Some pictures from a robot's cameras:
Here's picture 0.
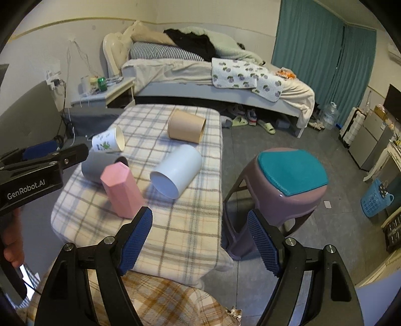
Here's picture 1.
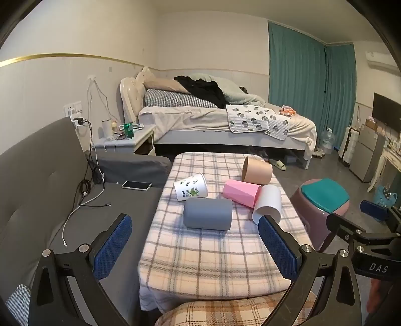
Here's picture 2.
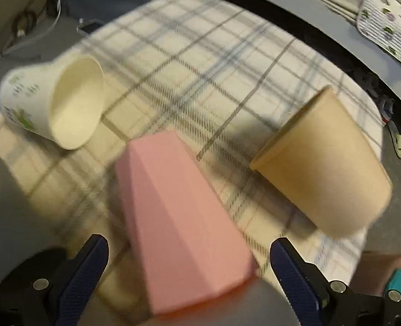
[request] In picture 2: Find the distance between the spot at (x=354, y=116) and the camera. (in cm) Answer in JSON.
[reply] {"value_cm": 24.8}
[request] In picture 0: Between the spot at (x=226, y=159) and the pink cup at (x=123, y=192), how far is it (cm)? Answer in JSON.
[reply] {"value_cm": 100.6}
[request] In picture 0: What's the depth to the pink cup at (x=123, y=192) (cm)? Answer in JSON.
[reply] {"value_cm": 22.2}
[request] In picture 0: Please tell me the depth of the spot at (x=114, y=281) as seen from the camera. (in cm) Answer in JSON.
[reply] {"value_cm": 4.5}
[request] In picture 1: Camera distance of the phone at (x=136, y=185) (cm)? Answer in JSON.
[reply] {"value_cm": 81.5}
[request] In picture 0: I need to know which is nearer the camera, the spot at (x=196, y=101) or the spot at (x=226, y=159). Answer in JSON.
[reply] {"value": "spot at (x=226, y=159)"}
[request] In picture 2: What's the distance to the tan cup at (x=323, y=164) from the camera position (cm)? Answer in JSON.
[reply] {"value_cm": 12.2}
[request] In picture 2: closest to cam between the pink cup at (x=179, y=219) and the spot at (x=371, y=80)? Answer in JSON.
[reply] {"value": "pink cup at (x=179, y=219)"}
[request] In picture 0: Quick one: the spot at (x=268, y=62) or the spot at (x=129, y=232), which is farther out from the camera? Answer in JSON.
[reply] {"value": "spot at (x=268, y=62)"}
